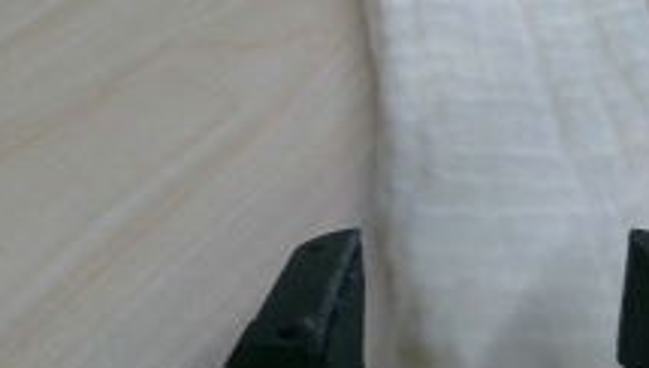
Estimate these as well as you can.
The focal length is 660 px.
Tell me the distance from the viewpoint to the cloth @ (538, 182). Say it as you would aloud.
Answer:
Fifteen centimetres
Of the surface at (140, 279) and the surface at (442, 25), is the latter farther from the camera? (yes/no)
Answer:
Yes
Does the surface at (236, 263) fall at a range of less than 10 centimetres from the camera? (yes/no)
Answer:
No
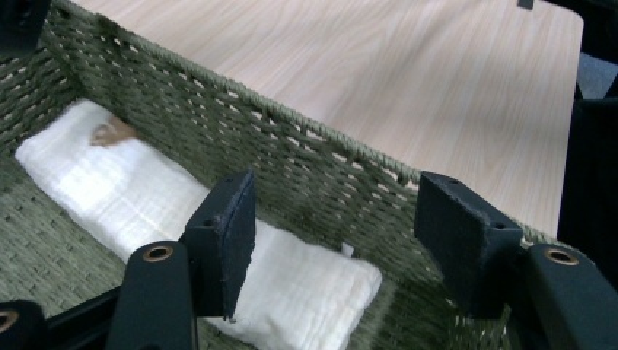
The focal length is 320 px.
Tell me the distance from the viewpoint to the towel @ (162, 204). Say it as you would aloud.
Answer:
Twenty-three centimetres
Of the surface at (391, 31) and the surface at (404, 279), is the latter farther from the camera? (yes/no)
Answer:
No
Does the surface at (198, 34) fall at a range of less than 16 centimetres from the camera? (yes/no)
Answer:
No
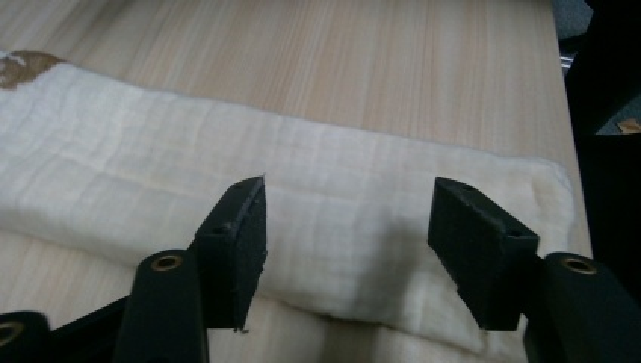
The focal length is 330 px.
Tell me the distance from the viewpoint to the cloth @ (200, 165). Say it as you would aloud.
Answer:
Fifteen centimetres
Of the surface at (529, 94) and the surface at (102, 257), is the latter farther from the camera? (yes/no)
Answer:
No
Does the surface at (478, 27) fall at a range of less than 10 centimetres from the camera? (yes/no)
Answer:
No
